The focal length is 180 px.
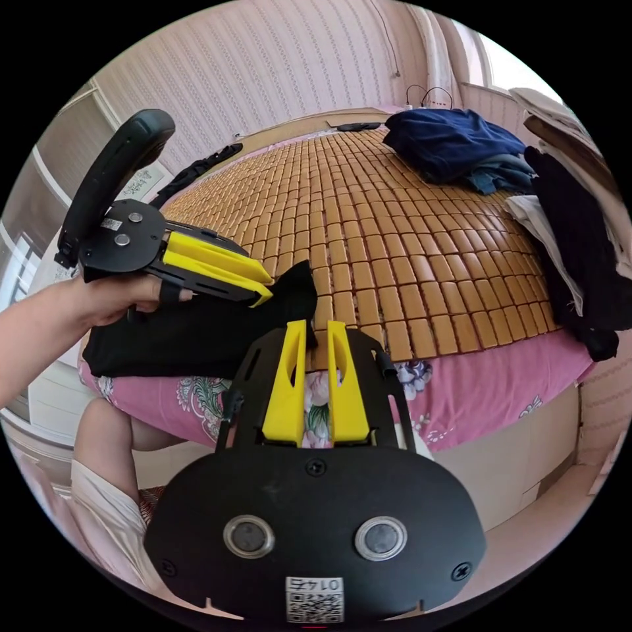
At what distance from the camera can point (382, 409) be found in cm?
6.5

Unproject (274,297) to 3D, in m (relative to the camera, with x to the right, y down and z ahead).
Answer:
(-0.048, -0.028, 0.202)

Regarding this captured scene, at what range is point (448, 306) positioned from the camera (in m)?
0.159

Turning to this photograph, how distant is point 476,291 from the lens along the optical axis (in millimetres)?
154

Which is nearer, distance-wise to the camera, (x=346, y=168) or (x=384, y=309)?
(x=384, y=309)

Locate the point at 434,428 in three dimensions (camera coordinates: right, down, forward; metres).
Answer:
(0.105, 0.096, 0.131)

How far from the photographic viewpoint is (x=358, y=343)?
96 millimetres

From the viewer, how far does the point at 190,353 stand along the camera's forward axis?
203 mm

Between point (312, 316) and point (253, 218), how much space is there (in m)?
0.250

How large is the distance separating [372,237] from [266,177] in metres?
0.375

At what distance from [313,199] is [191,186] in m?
0.851

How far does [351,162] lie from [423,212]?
9.55 inches

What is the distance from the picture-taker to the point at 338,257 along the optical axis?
0.212 metres

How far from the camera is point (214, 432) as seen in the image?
17.5 cm

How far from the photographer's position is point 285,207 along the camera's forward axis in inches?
11.64

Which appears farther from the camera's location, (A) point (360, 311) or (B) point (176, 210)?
(B) point (176, 210)

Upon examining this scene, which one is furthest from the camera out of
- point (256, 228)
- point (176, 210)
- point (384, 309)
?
point (176, 210)

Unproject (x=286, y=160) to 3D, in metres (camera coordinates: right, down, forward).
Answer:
(-0.094, -0.475, 0.418)

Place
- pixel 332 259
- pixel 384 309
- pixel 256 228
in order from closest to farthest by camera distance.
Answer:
pixel 384 309
pixel 332 259
pixel 256 228

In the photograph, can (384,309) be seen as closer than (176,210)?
Yes

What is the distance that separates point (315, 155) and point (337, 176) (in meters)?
0.188

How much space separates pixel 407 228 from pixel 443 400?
206mm

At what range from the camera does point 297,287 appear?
0.201 metres
